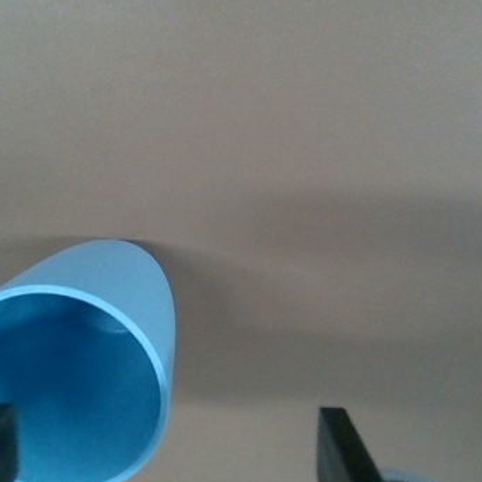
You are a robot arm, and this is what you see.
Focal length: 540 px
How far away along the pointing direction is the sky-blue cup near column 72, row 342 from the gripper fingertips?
104 mm.
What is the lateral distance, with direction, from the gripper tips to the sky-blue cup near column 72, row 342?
Left: 55 mm.
